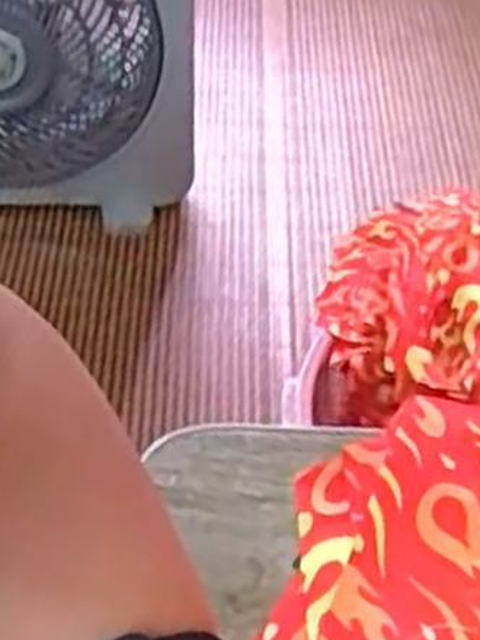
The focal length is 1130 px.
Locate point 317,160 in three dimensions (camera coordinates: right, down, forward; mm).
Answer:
(77, -157, 1121)

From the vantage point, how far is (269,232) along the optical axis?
3.405 feet

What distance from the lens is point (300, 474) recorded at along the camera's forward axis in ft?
1.408

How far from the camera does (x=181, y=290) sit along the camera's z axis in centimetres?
101.1

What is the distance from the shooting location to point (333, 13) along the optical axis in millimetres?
1310

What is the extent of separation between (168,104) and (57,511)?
70.3cm

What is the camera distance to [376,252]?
0.777 meters

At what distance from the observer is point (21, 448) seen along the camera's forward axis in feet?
1.008

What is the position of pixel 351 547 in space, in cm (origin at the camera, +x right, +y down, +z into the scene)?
(3.9, 7.9, 39.2)

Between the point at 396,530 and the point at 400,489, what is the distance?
0.049 ft

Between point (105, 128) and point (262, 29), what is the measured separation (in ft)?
1.200

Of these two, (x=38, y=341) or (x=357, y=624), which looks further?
(x=357, y=624)

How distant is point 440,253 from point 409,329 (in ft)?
0.188

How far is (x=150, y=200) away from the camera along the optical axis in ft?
3.337

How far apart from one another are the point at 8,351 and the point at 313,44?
40.23 inches

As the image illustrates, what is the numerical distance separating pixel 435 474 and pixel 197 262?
0.670 meters

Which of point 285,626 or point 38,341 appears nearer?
point 38,341

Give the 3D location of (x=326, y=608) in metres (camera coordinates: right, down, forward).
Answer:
(0.029, 0.097, 0.380)

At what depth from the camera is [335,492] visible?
420 millimetres

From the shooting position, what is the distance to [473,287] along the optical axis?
702mm
